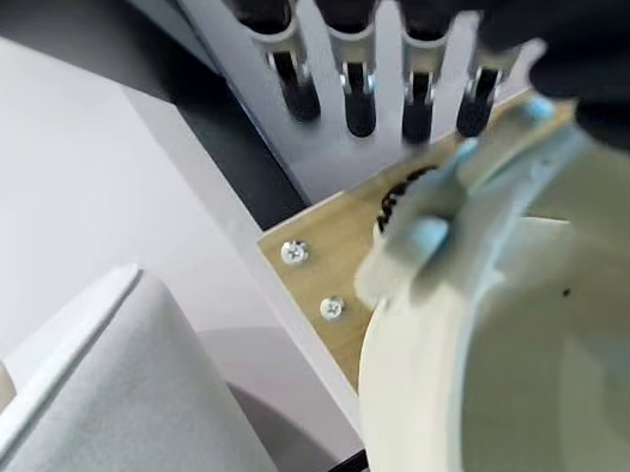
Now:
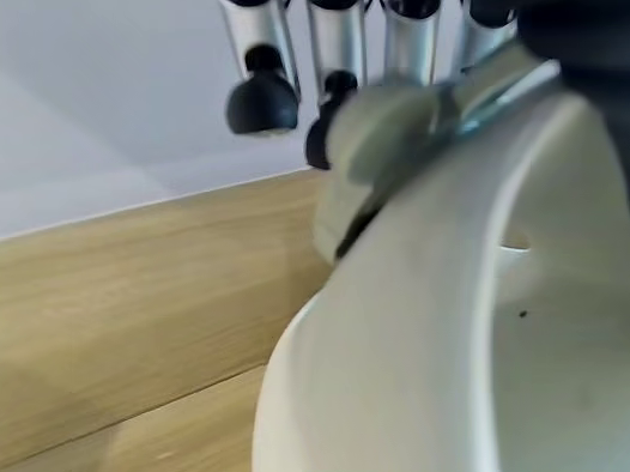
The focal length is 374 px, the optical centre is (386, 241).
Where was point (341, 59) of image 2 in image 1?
moved
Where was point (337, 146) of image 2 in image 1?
moved
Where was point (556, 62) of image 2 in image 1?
on the gripper
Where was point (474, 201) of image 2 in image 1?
moved
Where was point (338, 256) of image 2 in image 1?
on the gripper
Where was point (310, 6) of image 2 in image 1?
on the gripper
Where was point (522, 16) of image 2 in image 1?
on the gripper
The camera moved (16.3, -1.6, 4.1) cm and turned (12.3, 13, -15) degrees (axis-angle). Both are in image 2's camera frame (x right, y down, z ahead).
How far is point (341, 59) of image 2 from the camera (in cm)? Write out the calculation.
Match in image 1: it moved, so can't triangulate
Depth by eye ≈ 12.1 cm
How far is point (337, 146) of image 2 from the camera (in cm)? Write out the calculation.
Match in image 1: it moved, so can't triangulate
Depth by eye ≈ 9.6 cm
